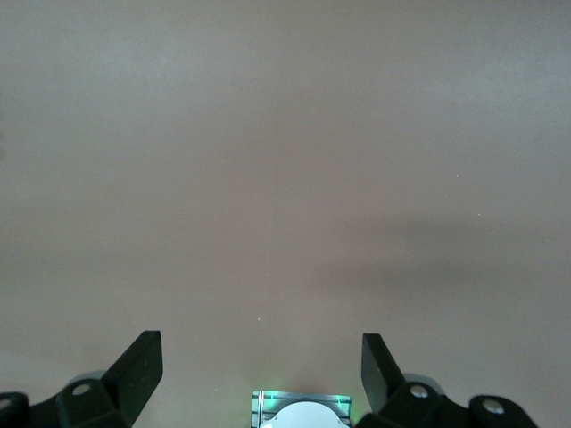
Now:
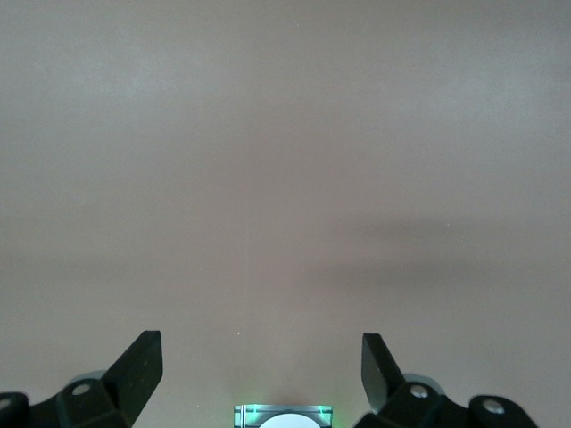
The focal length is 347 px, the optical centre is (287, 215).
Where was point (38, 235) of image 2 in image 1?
[64, 214]
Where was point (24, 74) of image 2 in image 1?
[54, 51]
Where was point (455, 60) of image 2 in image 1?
[495, 40]
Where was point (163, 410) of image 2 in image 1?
[181, 392]
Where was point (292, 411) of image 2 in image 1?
[309, 399]
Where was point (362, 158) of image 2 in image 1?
[392, 142]
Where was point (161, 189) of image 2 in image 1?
[185, 170]
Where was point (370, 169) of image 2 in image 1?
[399, 155]
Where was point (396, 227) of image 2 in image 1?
[424, 216]
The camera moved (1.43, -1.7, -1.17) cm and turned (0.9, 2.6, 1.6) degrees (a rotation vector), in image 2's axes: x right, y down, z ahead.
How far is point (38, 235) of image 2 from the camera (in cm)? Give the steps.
Same point in image 1: (64, 214)
Lens distortion: small
Without the rotation = (64, 214) rotated by (-0.9, -2.6, -1.6) degrees = (41, 226)
Disparity in y = 226 - 235 = -9 px, too small to triangulate
Estimated depth ≈ 58.6 cm
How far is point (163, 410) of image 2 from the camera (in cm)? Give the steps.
Same point in image 1: (181, 392)
Lens distortion: small
Without the rotation = (181, 392) rotated by (-0.9, -2.6, -1.6) degrees = (168, 405)
Disparity in x = 168 - 163 = 5 px, too small to triangulate
Estimated depth ≈ 67.5 cm
